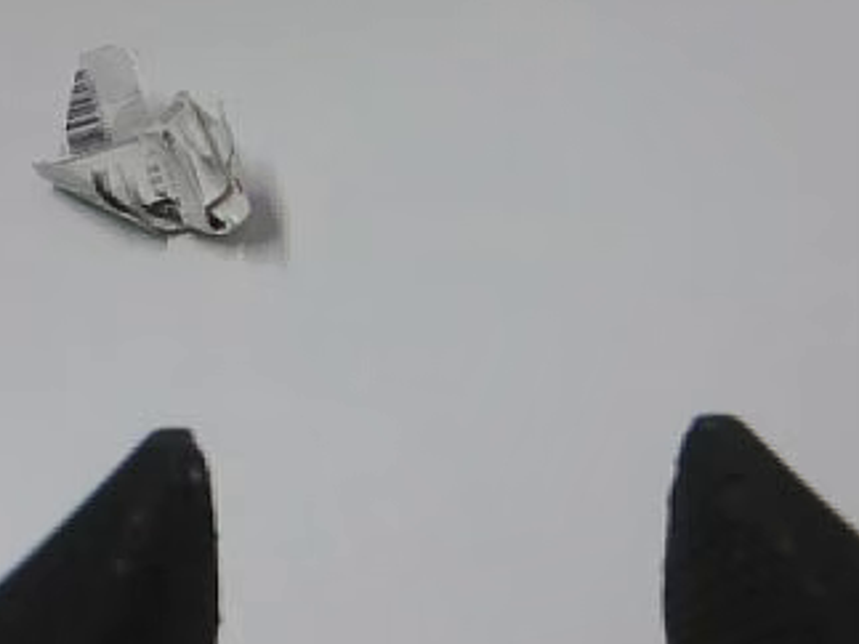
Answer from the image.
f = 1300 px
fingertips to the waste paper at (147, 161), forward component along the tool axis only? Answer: Around 11.7 inches.
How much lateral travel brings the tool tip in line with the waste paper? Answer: 3.6 inches left.
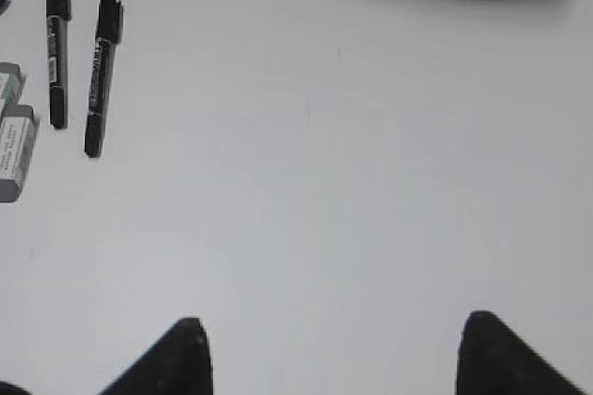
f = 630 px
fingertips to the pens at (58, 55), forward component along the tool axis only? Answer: Around 13.1 inches.
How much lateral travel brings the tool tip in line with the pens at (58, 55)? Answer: 7.0 inches left.
